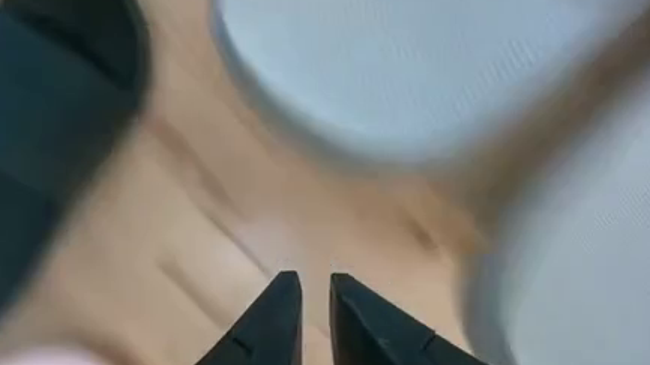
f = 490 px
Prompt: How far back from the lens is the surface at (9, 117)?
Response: ~8.8 inches.

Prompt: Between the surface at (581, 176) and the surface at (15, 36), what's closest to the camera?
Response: The surface at (581, 176).

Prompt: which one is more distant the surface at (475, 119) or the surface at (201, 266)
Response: The surface at (201, 266).

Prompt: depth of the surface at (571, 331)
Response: ~4.9 inches.

